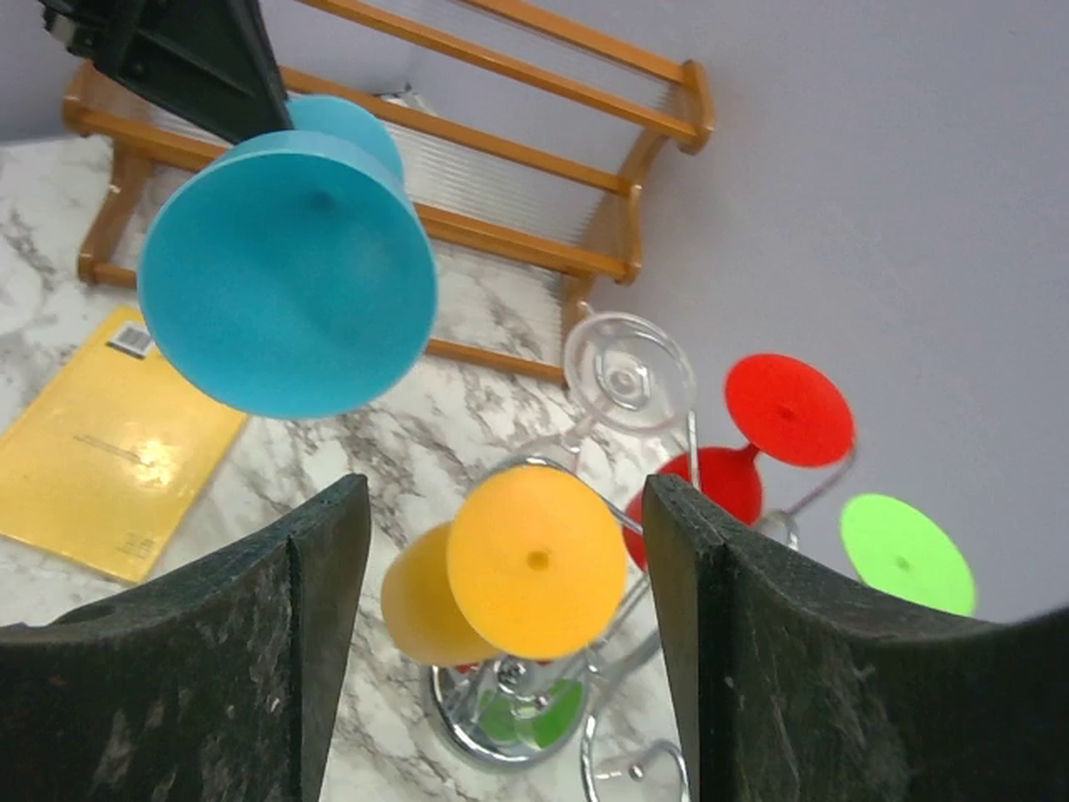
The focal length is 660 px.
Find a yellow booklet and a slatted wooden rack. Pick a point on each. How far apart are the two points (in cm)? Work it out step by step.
Yellow booklet: at (109, 441), depth ≈ 52.9 cm
Slatted wooden rack: at (501, 142), depth ≈ 67.0 cm
Offset in the image plane ≈ 43.1 cm
Depth offset = 67.0 - 52.9 = 14.1 cm
Total distance = √(offset in the image plane² + depth offset²) = √(43.1² + 14.1²) = 45.3 cm
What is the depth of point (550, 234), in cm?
80.3
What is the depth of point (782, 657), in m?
0.070
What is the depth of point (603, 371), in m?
0.324
